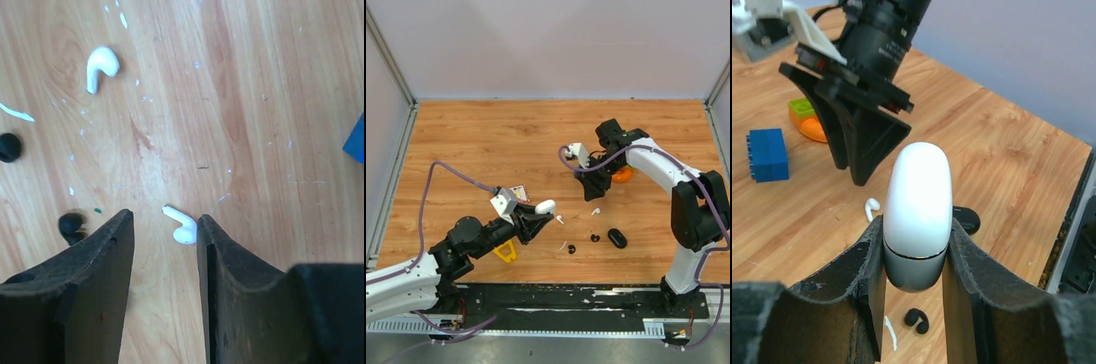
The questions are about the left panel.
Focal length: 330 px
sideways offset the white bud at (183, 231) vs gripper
right: 1.0 cm
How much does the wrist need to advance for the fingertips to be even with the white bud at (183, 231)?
about 3.5 cm
